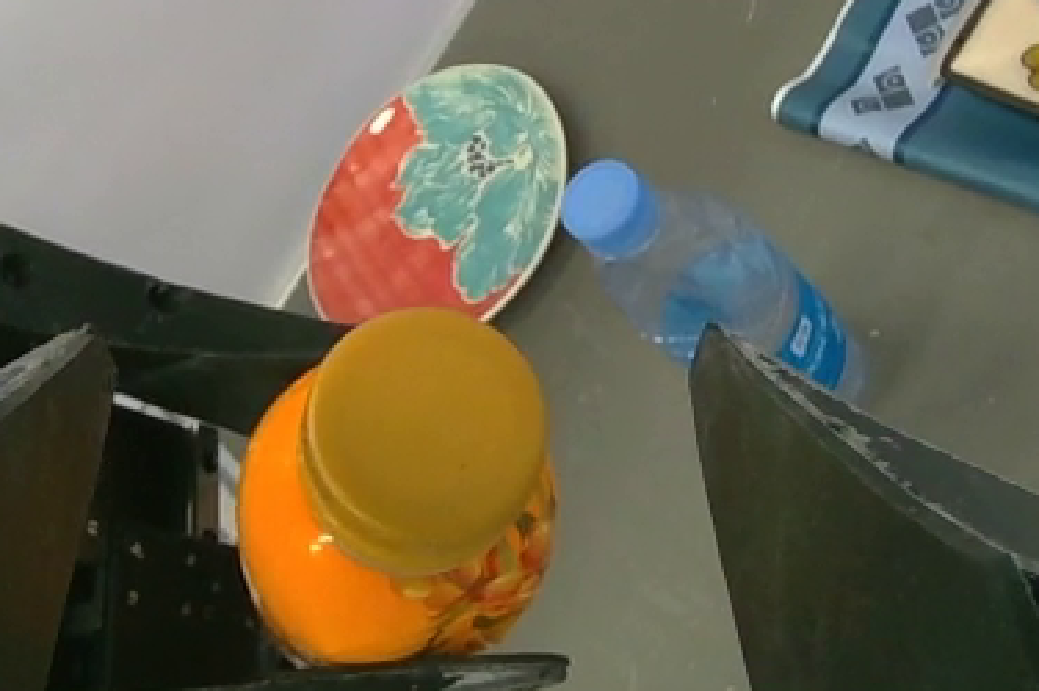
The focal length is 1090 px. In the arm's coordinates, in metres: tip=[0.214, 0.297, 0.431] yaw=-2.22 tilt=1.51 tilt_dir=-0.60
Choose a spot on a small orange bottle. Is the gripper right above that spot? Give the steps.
Small orange bottle: pixel (393, 487)
Where the gripper would land: (518, 424)
Error right in the picture ≈ -0.018 m
Error up in the picture ≈ -0.009 m
Picture right, in the arm's axes = (cos(yaw), sin(yaw)) = (cos(-2.22), sin(-2.22)) = (-0.605, -0.797)
Picture up, in the arm's axes = (-sin(yaw), cos(yaw)) = (0.797, -0.605)
Move = error right × picture right + error up × picture up = -0.018 × (-0.605, -0.797) + (-0.009) × (0.797, -0.605) = (0.004, 0.020) m
Target = tip + move = (0.214, 0.297) + (0.004, 0.020) = (0.218, 0.317) m
Length of the move = √(0.004² + 0.020²) = 0.02040 m
Lined up (within 0.02 m)? 0.02040 ≥ 0.02, so no
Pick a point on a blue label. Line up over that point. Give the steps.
Blue label: pixel (824, 335)
Where the gripper would land: (518, 424)
Error right in the picture ≈ -0.026 m (measured parallel to the ground, though from here the point appears right of the landing spot)
Error up in the picture ≈ 0.157 m
Picture right, in the arm's axes = (cos(yaw), sin(yaw)) = (cos(-2.22), sin(-2.22)) = (-0.605, -0.797)
Picture up, in the arm's axes = (-sin(yaw), cos(yaw)) = (0.797, -0.605)
Move = error right × picture right + error up × picture up = -0.026 × (-0.605, -0.797) + 0.157 × (0.797, -0.605) = (0.141, -0.074) m
Target = tip + move = (0.214, 0.297) + (0.141, -0.074) = (0.355, 0.223) m
Length of the move = √(0.141² + (-0.074)²) = 0.159 m
Lined up before moving (within 0.02 m)? 0.159 ≥ 0.02, so no
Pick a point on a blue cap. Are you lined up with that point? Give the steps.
Blue cap: pixel (609, 203)
Where the gripper would land: (518, 424)
Error right in the picture ≈ -0.053 m (measured parallel to the ground, though from here the point appears right of the landing spot)
Error up in the picture ≈ 0.156 m
Picture right, in the arm's axes = (cos(yaw), sin(yaw)) = (cos(-2.22), sin(-2.22)) = (-0.605, -0.797)
Picture up, in the arm's axes = (-sin(yaw), cos(yaw)) = (0.797, -0.605)
Move = error right × picture right + error up × picture up = -0.053 × (-0.605, -0.797) + 0.156 × (0.797, -0.605) = (0.156, -0.052) m
Target = tip + move = (0.214, 0.297) + (0.156, -0.052) = (0.370, 0.245) m
Length of the move = √(0.156² + (-0.052)²) = 0.164 m
Lined up (within 0.02 m)? 0.164 ≥ 0.02, so no
